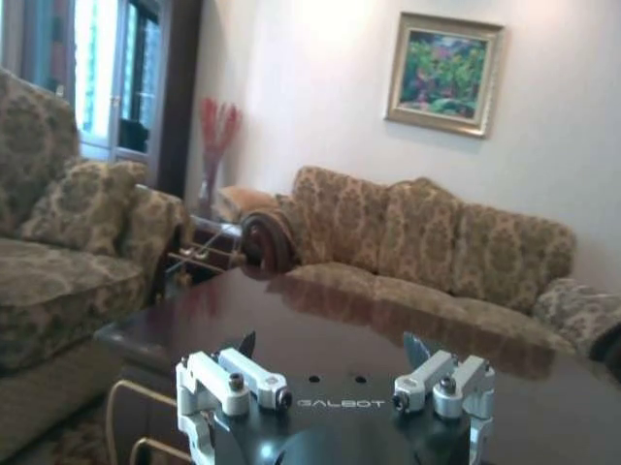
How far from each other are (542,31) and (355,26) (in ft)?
4.778

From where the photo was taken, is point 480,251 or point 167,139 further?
point 167,139

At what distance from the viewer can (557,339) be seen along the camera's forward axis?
1706 mm

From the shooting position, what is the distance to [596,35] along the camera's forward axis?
93.25 inches

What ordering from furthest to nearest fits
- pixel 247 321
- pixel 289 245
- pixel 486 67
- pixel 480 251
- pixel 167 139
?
1. pixel 167 139
2. pixel 486 67
3. pixel 480 251
4. pixel 289 245
5. pixel 247 321

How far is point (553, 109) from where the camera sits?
2.441m

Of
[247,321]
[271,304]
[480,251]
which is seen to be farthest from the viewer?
[480,251]

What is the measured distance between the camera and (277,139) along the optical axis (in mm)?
2907

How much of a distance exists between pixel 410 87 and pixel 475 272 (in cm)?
124.5

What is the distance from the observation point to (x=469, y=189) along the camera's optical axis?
2589 mm

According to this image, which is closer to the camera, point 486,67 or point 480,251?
point 480,251

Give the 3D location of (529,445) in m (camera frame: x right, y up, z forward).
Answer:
(0.448, -0.333, 0.652)

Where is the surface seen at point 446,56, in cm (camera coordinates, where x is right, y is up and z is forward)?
(107.5, 108.1, 256.6)

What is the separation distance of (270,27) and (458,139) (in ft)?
5.978

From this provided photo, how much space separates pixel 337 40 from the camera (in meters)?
2.771

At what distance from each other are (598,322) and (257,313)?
5.812 feet

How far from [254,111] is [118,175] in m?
1.626

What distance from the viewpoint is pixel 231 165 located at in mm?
3010

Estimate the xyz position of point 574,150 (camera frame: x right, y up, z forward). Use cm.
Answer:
(200.5, 47.8, 242.0)

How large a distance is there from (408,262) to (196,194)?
2060 millimetres

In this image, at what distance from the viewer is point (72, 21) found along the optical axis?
9.466ft

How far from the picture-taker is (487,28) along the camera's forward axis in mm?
2486

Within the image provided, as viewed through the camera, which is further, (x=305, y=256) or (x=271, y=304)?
(x=305, y=256)
